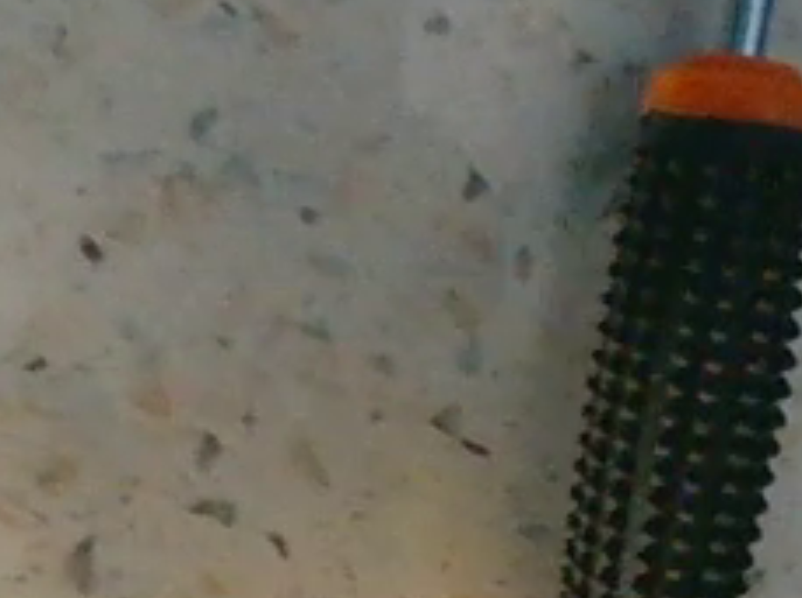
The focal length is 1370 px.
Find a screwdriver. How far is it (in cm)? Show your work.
Location: (712, 236)
Edges: (602, 303), (792, 336)
Span in pixels = √((792 − 602)² + (336 − 303)²) = 193 px
Physical span ≈ 1.2 cm
Distance = focal length × physical span ÷ span in pixels = 1370 × 1.2 ÷ 193 = 8.5 cm
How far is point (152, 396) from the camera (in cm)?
9.7
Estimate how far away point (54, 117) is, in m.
0.093
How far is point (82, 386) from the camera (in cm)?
9.6
